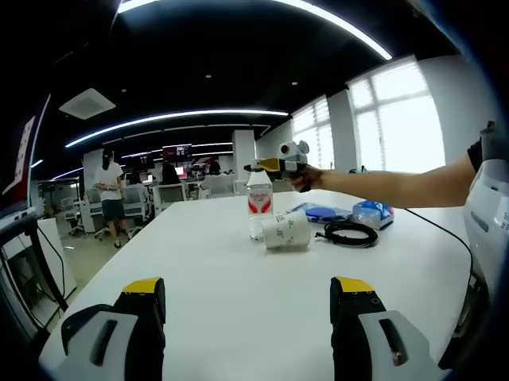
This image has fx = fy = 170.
- Along its longest axis, how long is the paper cup? Round it. Reply in plain English.
- Roughly 0.1 m at its longest.
- I need the actual distance from the thin white strip @ (203,111) to the paper cup @ (285,229), not the on-screen one. Round it. Reply in plain English.
- It comes to 4.7 m.
- Estimate the camera's range to the thin white strip @ (203,111). Round it. Reply in plain English.
- Estimated at 4.0 m.
- At what distance from the camera does the paper cup appear? Round it. Reply in plain English.
- Around 0.3 m.
